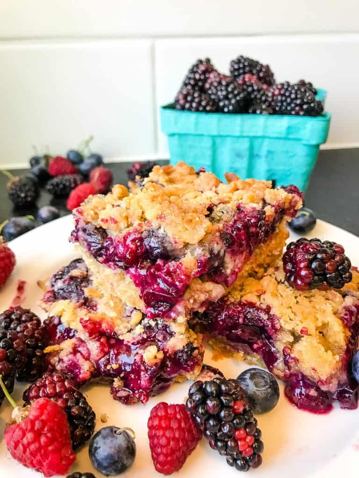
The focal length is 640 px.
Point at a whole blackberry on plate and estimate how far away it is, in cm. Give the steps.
Location: (226, 421)
Opposite edges: (200, 380), (255, 467)
Size in pixels = √((255 - 200)² + (467 - 380)²) = 103 px
Actual size ≈ 3.4 cm
Depth = focal length × actual size / size in pixels = 640 × 3.4 / 103 = 21.1 cm
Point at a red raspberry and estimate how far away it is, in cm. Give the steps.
Location: (80, 195)
Opposite edges: (66, 206), (92, 184)
Size in pixels = √((92 - 66)² + (206 - 184)²) = 34 px
Actual size ≈ 1.8 cm
Depth = focal length × actual size / size in pixels = 640 × 1.8 / 34 = 33.9 cm
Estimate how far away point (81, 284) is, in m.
0.255
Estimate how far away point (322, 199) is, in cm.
37.5
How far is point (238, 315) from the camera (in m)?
0.241
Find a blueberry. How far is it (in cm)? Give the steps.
Location: (260, 389)
Opposite edges: (247, 369), (271, 409)
Size in pixels = √((271 - 247)² + (409 - 369)²) = 47 px
Actual size ≈ 1.7 cm
Depth = focal length × actual size / size in pixels = 640 × 1.7 / 47 = 23.1 cm
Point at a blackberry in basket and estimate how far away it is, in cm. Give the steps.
Location: (251, 69)
Opposite edges: (231, 63), (274, 77)
Size in pixels = √((274 - 231)² + (77 - 63)²) = 45 px
Actual size ≈ 2.5 cm
Depth = focal length × actual size / size in pixels = 640 × 2.5 / 45 = 35.6 cm
